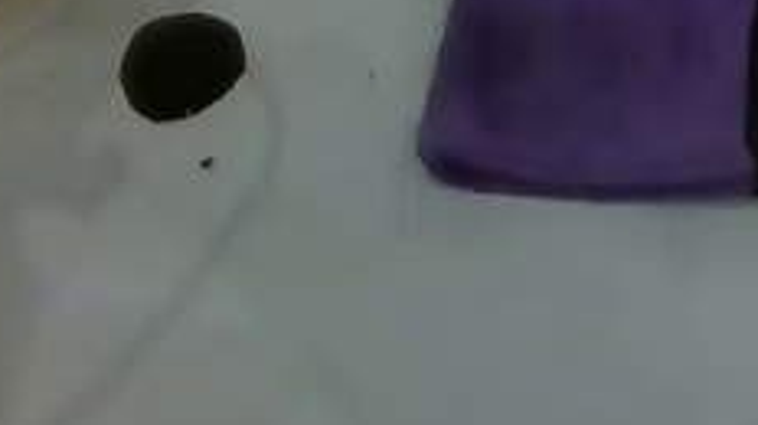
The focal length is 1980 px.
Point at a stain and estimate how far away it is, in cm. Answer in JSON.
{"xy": [184, 63], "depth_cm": 61.2}
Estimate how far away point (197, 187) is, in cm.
58.7
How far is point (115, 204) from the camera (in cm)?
58.5
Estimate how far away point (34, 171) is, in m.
0.59
